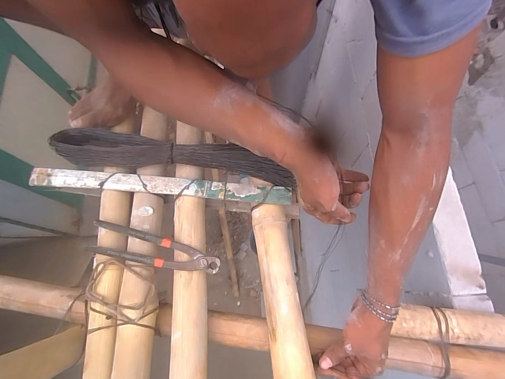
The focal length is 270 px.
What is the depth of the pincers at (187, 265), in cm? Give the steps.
Opposite edges: (99, 246), (211, 273)
Actual size ≈ 18.7 cm
Size in pixels = √((211 − 99)² + (273 − 246)²) = 115 px
Depth = focal length × actual size / size in pixels = 270 × 18.7 / 115 = 43.9 cm
